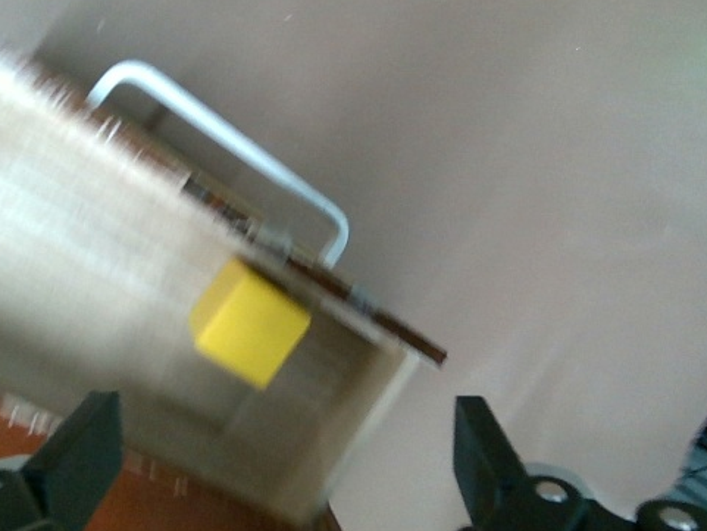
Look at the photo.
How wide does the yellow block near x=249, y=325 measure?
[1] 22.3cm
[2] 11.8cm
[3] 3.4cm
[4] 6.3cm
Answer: 4
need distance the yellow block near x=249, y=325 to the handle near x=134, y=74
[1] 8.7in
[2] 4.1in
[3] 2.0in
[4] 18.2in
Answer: 1
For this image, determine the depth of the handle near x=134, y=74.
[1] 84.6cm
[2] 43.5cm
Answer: 2
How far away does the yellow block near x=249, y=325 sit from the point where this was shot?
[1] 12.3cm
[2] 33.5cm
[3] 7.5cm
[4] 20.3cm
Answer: 2
